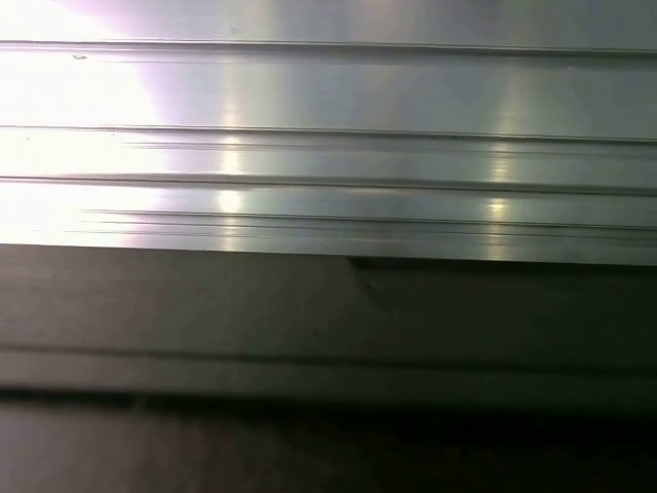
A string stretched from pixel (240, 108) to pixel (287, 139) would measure 2.6 cm.
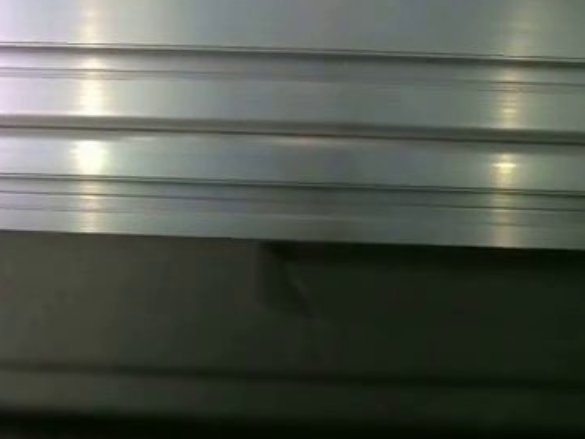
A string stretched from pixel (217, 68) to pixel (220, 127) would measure 2.0 cm.
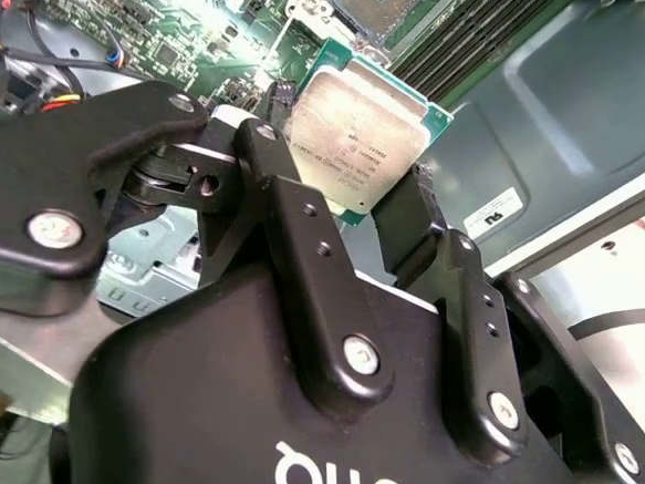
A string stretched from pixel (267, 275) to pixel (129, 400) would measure 3.4 cm.
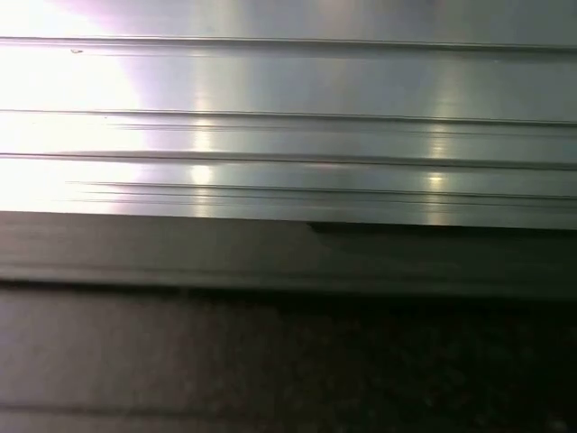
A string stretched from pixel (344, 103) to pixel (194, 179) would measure 9.8 cm.
